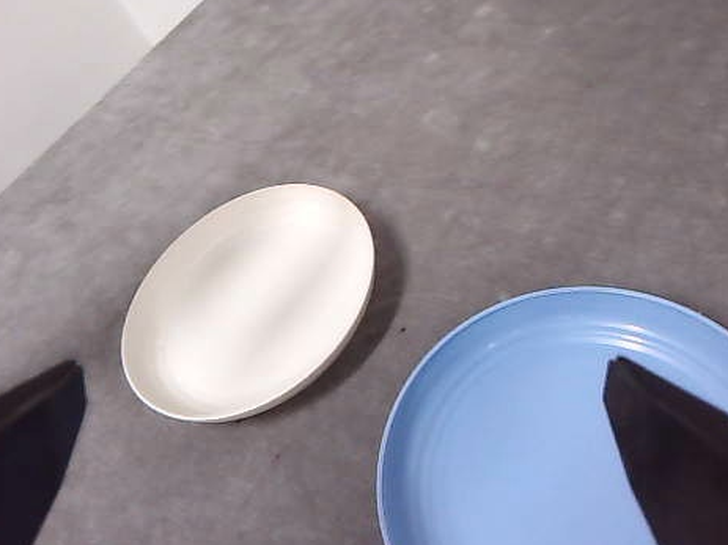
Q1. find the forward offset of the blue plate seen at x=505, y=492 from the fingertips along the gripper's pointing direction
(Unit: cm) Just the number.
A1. 17.9

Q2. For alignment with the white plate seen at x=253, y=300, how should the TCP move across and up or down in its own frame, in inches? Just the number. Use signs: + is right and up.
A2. -2.6, -7.0

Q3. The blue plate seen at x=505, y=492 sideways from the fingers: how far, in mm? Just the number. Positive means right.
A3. 81

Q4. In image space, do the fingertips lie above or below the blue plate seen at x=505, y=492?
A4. Above

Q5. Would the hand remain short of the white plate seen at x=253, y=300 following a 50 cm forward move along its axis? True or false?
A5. False

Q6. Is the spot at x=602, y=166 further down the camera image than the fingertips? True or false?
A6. False

